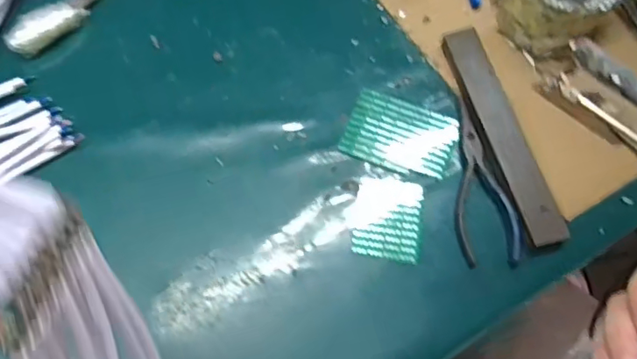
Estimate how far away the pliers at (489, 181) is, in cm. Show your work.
Opposite edges: (461, 96), (514, 266)
Actual size across the line of sight ≈ 15.0 cm
Size in pixels = √((514 − 461)² + (266 − 96)²) = 178 px
Focal length ≈ 530 px
Distance = focal length × actual size ÷ size in pixels = 530 × 15.0 ÷ 178 = 44.7 cm
